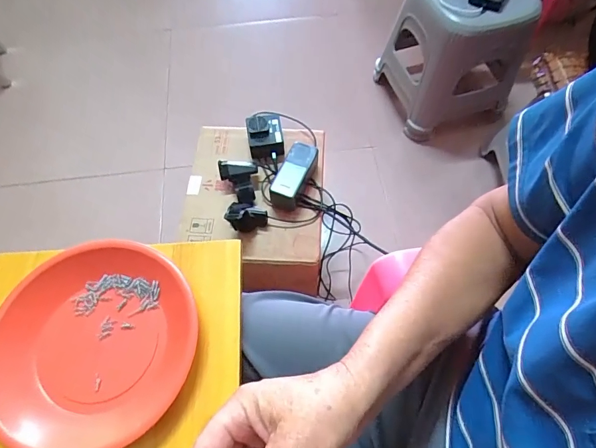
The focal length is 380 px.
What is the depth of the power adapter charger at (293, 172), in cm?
76.1
